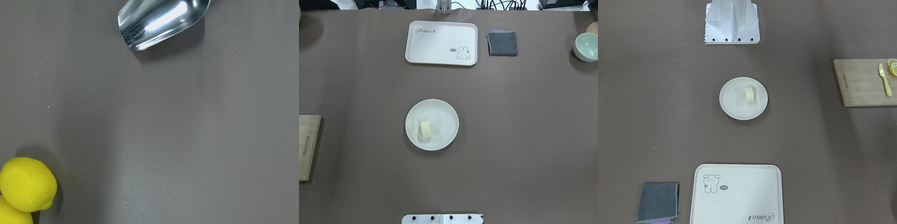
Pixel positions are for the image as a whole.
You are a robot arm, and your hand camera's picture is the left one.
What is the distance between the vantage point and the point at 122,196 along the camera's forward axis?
346 mm

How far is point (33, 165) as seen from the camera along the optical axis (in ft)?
1.011

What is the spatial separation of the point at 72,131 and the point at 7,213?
0.460 feet

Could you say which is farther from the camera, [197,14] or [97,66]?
[97,66]

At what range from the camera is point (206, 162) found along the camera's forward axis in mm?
343

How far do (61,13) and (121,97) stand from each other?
0.170 m

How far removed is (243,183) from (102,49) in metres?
0.311

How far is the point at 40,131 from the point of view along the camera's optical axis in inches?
13.80

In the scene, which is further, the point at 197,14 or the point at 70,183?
the point at 70,183

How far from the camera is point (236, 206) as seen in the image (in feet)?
1.118

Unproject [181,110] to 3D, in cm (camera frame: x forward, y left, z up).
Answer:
(34.5, -5.1, 0.1)

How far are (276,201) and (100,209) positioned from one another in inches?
10.98

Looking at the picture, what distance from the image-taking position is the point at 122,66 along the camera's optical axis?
0.348m

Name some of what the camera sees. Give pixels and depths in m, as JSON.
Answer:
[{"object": "scoop", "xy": [161, 20], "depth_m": 0.324}]

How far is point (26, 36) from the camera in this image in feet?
1.159

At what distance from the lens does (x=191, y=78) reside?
345 millimetres

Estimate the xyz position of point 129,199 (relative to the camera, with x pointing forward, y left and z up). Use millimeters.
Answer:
(345, 33, -142)
